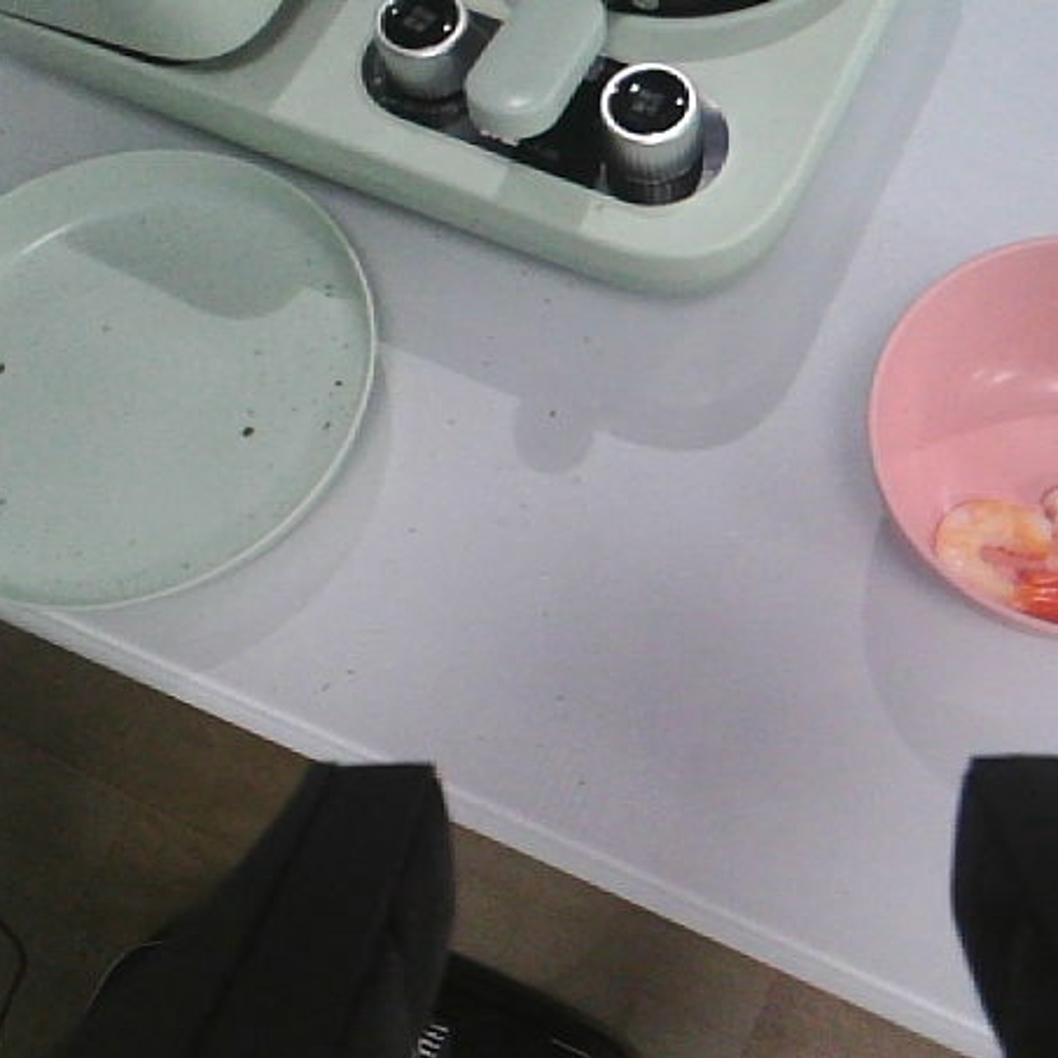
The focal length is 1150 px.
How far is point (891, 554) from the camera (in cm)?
40.2
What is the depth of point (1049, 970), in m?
0.09
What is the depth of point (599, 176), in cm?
38.4
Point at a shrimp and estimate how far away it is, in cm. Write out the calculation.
Position in the image: (989, 531)
Opposite edges: (945, 518), (1037, 564)
Span in the image = sqrt((1037 - 945)**2 + (564 - 518)**2) = 103 px
Actual span ~ 3.4 cm
Distance = focal length * actual span / span in the image = 1150 * 3.4 / 103 = 38.0 cm
